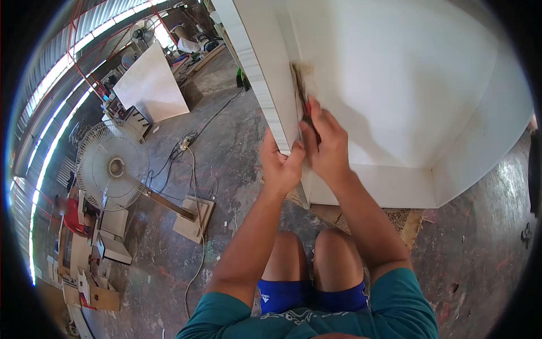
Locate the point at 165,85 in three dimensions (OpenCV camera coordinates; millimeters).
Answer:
(-1411, -1120, 1669)

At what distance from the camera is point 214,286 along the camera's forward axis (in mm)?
305

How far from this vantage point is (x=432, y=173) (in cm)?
41.9

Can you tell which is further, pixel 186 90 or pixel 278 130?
pixel 186 90

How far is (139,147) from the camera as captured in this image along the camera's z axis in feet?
2.08

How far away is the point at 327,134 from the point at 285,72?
121mm

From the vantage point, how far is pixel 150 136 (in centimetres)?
219.1

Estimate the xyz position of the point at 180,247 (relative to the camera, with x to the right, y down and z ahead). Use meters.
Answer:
(-0.732, 0.570, 1.098)

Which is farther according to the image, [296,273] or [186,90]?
[186,90]

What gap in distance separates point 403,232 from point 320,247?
0.28m

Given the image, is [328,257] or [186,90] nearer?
[328,257]

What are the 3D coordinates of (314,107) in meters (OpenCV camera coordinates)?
(0.064, -0.108, 0.267)

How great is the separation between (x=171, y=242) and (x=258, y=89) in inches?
57.07

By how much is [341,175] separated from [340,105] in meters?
0.17

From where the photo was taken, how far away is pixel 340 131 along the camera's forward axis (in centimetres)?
27.6

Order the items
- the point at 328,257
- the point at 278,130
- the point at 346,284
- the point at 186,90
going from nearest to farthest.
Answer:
the point at 278,130
the point at 346,284
the point at 328,257
the point at 186,90

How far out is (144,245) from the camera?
48.87 inches

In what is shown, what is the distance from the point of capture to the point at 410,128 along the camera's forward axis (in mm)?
334

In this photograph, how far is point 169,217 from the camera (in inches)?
51.67

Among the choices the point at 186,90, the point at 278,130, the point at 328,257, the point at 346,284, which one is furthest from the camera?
the point at 186,90

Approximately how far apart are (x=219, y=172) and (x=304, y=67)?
120.2cm

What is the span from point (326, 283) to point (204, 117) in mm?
1960

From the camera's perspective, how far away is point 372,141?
1.359 ft
